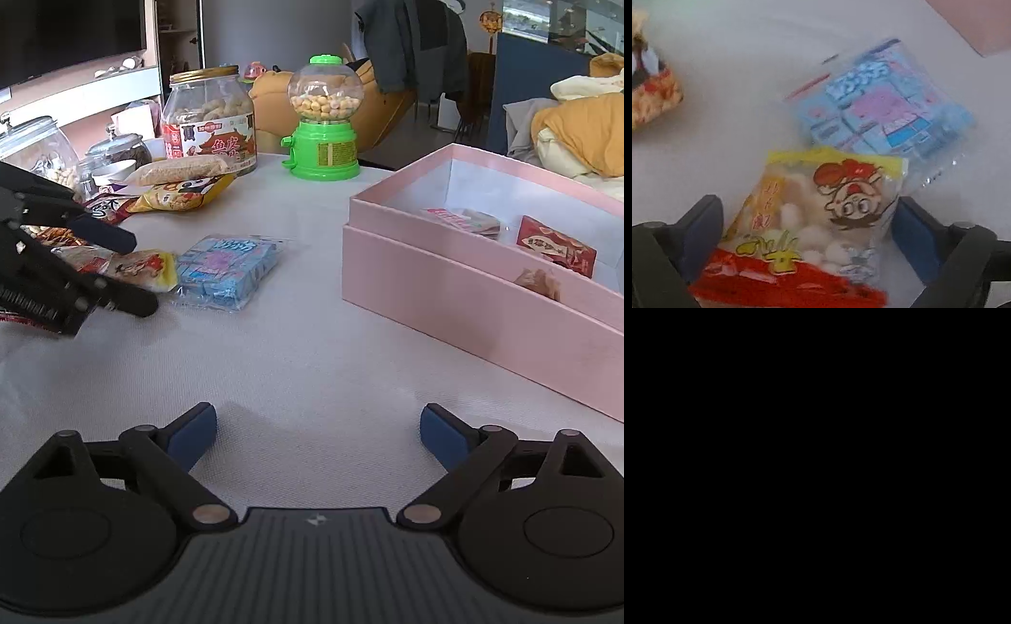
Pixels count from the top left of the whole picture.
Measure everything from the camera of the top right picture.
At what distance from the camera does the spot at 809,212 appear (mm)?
about 137 mm
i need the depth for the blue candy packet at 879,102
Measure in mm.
about 185 mm
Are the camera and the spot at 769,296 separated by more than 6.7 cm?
yes
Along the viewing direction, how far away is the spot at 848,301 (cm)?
about 12.0 cm
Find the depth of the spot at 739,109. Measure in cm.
about 20.8 cm
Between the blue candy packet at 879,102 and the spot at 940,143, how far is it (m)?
about 0.034 m
